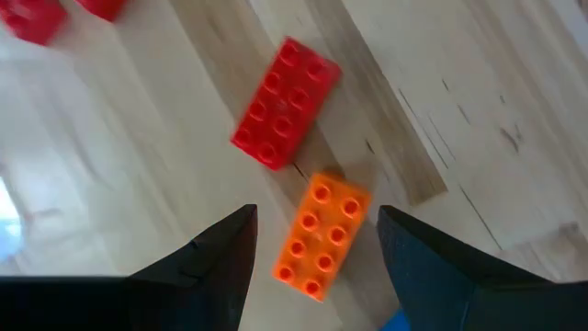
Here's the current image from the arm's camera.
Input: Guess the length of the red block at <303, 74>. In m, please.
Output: roughly 0.063 m
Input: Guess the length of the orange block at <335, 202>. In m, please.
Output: roughly 0.063 m
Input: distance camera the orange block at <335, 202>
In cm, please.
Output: roughly 15.6 cm
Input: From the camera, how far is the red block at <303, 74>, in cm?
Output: roughly 15.0 cm
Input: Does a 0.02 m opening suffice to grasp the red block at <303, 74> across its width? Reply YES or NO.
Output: NO
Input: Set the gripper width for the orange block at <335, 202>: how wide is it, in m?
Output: roughly 0.032 m
